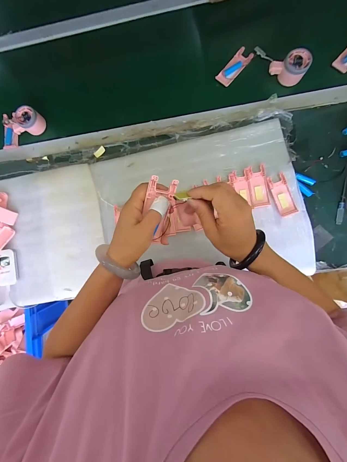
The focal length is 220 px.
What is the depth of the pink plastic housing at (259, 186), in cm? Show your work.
Endpoints: (250, 166), (257, 207)
Actual size ≈ 10.2 cm
Size in pixels = √((257 - 250)² + (207 - 166)²) = 42 px
Distance from the camera = focal length · actual size / size in pixels = 220 · 10.2 / 42 = 53.4 cm
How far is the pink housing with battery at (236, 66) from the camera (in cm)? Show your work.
Endpoints: (252, 52), (223, 85)
Actual size ≈ 11.4 cm
Size in pixels = √((252 - 223)² + (85 - 52)²) = 44 px
Distance from the camera = focal length · actual size / size in pixels = 220 · 11.4 / 44 = 57.0 cm
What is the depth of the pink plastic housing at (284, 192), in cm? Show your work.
Endpoints: (269, 177), (285, 216)
Actual size ≈ 10.2 cm
Size in pixels = √((285 - 269)² + (216 - 177)²) = 42 px
Distance from the camera = focal length · actual size / size in pixels = 220 · 10.2 / 42 = 53.4 cm
